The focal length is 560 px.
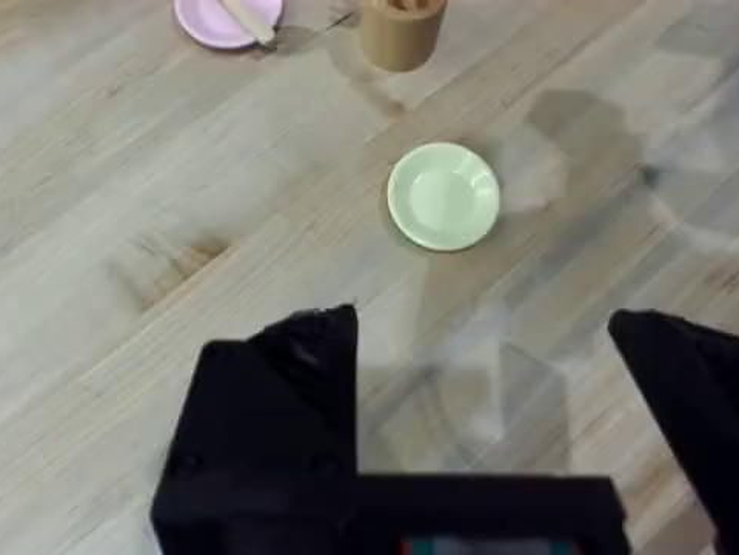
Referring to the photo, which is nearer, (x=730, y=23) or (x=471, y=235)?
(x=471, y=235)

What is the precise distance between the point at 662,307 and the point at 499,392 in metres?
0.132

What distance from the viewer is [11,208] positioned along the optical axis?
38.1cm

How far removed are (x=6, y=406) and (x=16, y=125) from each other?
0.196 meters

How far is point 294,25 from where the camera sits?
429 millimetres

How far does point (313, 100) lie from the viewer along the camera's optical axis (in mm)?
415

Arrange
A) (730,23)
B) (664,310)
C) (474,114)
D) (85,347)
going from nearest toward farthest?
(85,347)
(664,310)
(474,114)
(730,23)

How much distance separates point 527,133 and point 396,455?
0.823ft

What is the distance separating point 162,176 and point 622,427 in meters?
0.359

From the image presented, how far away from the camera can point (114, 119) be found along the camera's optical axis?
1.317ft

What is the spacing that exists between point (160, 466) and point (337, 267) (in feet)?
0.561

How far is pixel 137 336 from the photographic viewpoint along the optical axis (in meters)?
0.367

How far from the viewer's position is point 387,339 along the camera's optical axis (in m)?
0.378

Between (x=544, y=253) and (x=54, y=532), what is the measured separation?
0.366 meters

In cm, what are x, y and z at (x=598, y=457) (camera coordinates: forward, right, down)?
(37.0, 15.0, 11.8)

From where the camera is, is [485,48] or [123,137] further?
[485,48]

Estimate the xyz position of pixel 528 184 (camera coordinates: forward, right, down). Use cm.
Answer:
(41.2, 11.6, -6.8)

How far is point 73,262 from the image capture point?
0.376m

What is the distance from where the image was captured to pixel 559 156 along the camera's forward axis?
0.419 m

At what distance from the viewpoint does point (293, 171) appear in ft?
1.317

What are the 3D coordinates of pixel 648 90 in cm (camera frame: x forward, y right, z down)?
(43.6, 21.5, -14.4)

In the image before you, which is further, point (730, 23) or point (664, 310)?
point (730, 23)

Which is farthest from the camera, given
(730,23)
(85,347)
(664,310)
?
(730,23)
